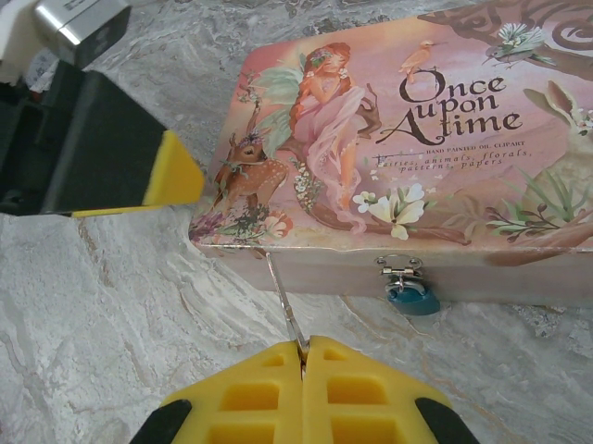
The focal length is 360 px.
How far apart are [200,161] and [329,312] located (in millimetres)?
213

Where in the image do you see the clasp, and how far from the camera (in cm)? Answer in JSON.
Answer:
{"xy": [399, 268], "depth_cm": 18.4}

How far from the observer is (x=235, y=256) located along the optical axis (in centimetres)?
21.0

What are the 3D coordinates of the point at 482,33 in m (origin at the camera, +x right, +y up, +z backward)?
(0.114, 0.117, -0.221)

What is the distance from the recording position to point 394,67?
0.230 m

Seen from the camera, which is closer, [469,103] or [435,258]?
[435,258]

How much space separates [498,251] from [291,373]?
0.124 meters

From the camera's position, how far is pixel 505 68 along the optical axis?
0.202 metres

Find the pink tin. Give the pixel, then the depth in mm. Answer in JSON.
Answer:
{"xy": [416, 140], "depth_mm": 199}

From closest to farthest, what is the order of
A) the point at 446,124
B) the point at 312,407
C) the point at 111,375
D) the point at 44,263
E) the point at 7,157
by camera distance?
the point at 312,407
the point at 7,157
the point at 446,124
the point at 111,375
the point at 44,263

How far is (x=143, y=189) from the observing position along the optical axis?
0.152m

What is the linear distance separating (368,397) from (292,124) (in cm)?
19.0

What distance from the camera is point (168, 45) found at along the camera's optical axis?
512 mm

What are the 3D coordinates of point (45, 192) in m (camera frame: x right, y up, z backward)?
(-0.098, 0.012, -0.139)

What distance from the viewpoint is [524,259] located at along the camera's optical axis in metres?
0.157

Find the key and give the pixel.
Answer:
(285, 305)

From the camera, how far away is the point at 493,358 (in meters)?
0.211

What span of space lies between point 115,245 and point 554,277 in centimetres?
35.2

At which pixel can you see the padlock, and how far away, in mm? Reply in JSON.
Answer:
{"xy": [413, 299], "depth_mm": 202}

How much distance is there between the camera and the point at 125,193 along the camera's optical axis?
14.8cm

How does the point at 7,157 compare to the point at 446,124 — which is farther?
the point at 446,124
